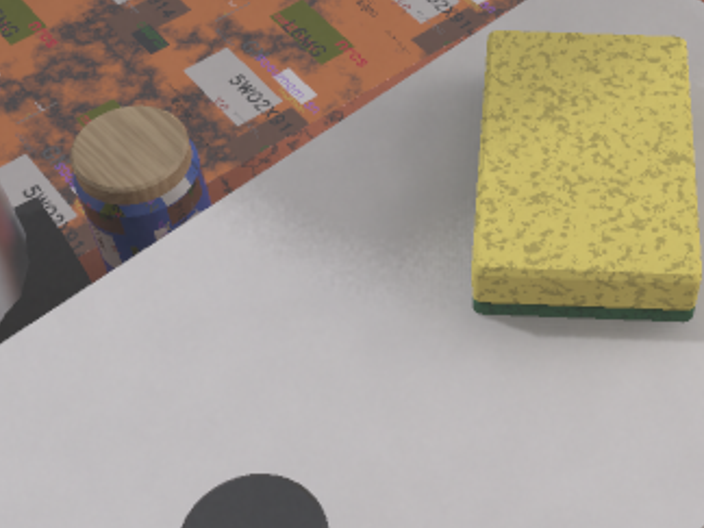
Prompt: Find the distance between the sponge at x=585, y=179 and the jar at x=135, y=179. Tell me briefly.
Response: Roughly 380 mm.

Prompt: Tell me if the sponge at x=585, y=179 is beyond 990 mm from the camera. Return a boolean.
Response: False

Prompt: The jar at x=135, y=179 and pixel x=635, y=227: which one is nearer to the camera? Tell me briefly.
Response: That would be pixel x=635, y=227.

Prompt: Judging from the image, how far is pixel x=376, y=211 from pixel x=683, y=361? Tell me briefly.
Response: The distance is about 119 mm.

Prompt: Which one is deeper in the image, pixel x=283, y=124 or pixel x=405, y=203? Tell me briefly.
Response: It would be pixel x=283, y=124.

